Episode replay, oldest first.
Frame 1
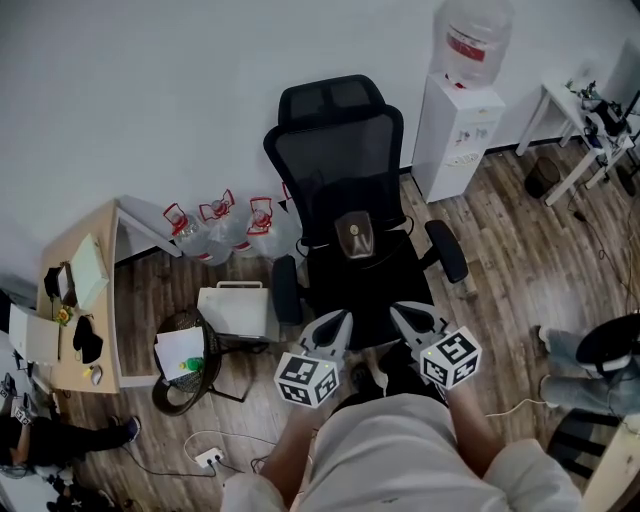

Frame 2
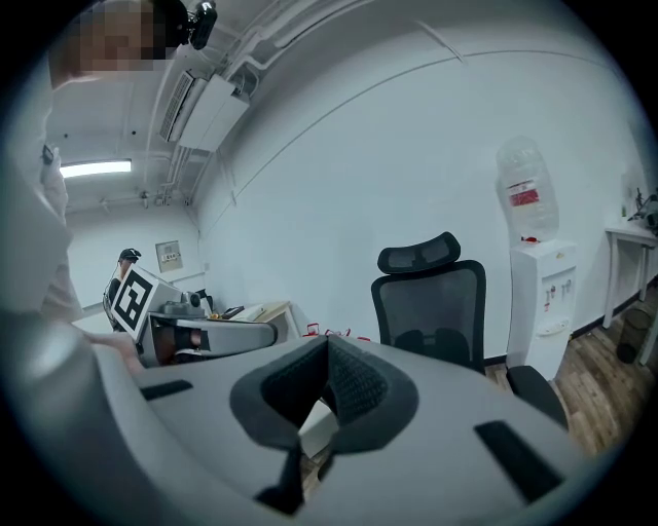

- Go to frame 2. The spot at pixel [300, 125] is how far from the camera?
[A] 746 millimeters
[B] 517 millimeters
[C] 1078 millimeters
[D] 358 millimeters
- [C]
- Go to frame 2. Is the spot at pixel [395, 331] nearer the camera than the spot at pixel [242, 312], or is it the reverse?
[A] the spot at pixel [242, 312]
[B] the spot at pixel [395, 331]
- [B]
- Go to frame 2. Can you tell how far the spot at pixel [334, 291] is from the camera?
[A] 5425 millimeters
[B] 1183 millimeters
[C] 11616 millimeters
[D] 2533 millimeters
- [B]
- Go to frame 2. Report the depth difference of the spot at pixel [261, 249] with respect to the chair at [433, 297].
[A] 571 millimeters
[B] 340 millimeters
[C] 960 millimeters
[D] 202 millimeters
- [C]
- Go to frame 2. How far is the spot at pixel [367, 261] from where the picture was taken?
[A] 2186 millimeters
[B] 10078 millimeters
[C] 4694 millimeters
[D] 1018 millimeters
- [D]
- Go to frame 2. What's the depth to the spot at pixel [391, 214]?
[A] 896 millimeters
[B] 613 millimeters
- [A]
